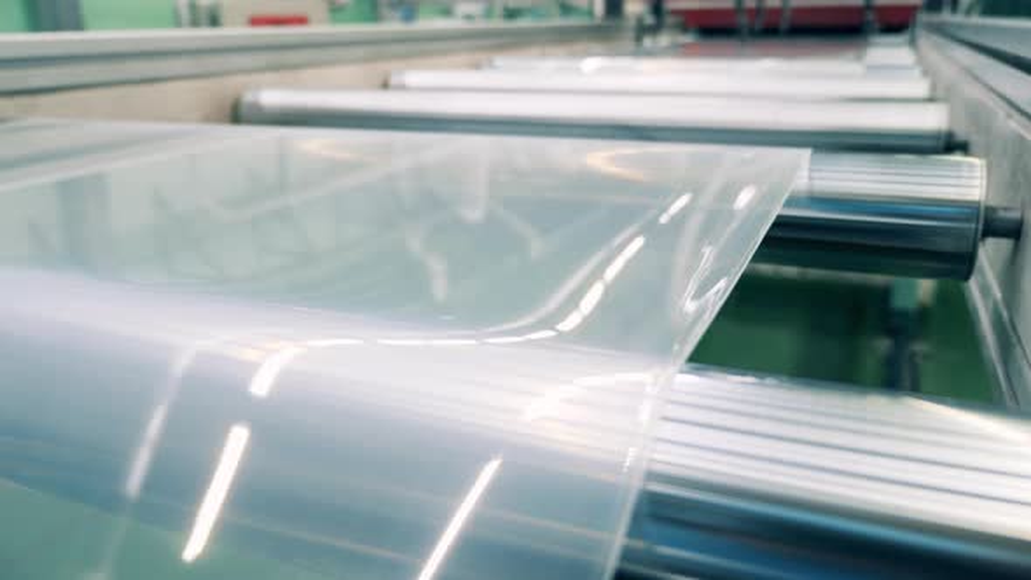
how long the metal roller at pixel column 615, row 116 is? Tell me briefly.
Answer: Probably 1.17 metres.
Find the distance between the metal roller at pixel column 615, row 116 and the camera. Tell me briefly.
Answer: Its depth is about 1.84 metres.
